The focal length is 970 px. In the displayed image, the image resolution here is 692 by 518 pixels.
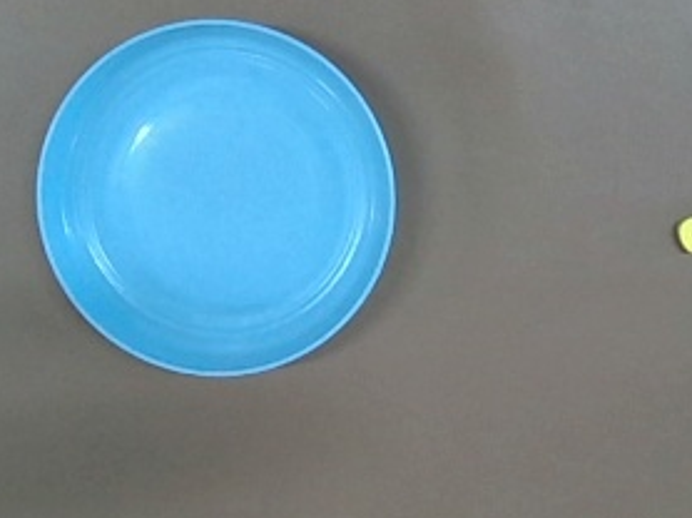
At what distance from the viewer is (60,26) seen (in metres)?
0.546

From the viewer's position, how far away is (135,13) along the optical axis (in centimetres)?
54.3

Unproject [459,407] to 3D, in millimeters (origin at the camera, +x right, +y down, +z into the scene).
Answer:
(67, 86, 571)

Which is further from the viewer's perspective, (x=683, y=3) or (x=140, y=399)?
(x=140, y=399)

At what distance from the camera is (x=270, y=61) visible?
1.759 feet

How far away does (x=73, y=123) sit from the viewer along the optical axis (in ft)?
1.750

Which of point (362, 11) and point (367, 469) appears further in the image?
point (367, 469)

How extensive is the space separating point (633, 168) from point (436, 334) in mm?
149

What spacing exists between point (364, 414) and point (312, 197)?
5.16 inches

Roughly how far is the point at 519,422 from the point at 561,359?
0.044 m

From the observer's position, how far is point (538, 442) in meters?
0.572

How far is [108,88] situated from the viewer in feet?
1.753

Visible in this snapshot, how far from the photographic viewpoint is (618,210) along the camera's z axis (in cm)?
54.9

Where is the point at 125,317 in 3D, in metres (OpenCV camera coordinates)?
(-0.124, 0.032, 0.556)

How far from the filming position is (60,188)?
0.539 meters

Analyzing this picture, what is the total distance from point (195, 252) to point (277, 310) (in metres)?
0.057

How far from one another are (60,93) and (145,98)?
0.051 m

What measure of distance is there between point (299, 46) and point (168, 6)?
83mm

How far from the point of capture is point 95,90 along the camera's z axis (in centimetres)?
53.2

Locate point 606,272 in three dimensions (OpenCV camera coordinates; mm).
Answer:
(151, 7, 555)

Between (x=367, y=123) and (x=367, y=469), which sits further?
(x=367, y=469)
